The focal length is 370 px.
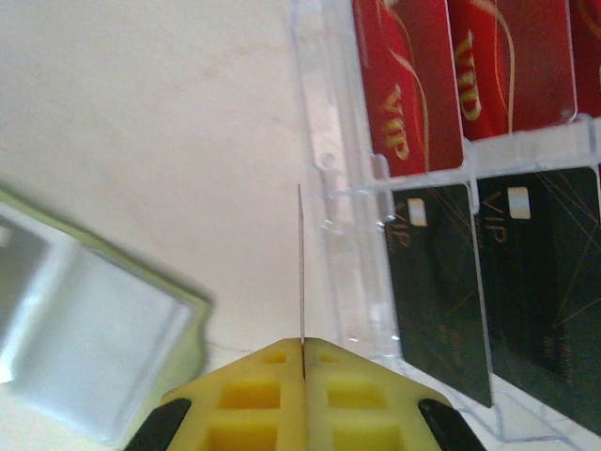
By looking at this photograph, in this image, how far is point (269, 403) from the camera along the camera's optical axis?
7.4 cm

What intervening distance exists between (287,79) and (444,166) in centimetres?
10.2

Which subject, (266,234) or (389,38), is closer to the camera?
(389,38)

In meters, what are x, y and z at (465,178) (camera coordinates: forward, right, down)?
(0.130, 0.059, -0.017)

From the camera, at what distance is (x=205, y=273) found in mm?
209

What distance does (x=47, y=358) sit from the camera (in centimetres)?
21.6

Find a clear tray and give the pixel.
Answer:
[325,141]

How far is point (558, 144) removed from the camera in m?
0.115

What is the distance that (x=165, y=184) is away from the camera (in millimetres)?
204

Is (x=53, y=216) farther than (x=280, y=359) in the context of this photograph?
Yes

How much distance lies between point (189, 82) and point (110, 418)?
20.1cm

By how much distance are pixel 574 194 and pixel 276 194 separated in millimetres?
133

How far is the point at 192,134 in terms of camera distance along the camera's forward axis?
0.201 meters

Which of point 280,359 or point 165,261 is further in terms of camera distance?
point 165,261

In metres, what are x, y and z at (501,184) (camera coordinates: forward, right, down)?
(0.134, 0.074, -0.015)

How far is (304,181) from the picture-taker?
0.662 ft

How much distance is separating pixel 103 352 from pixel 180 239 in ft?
0.271

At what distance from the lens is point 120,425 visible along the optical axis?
0.719ft

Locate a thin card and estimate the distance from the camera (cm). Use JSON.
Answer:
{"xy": [300, 272], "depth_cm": 20.7}
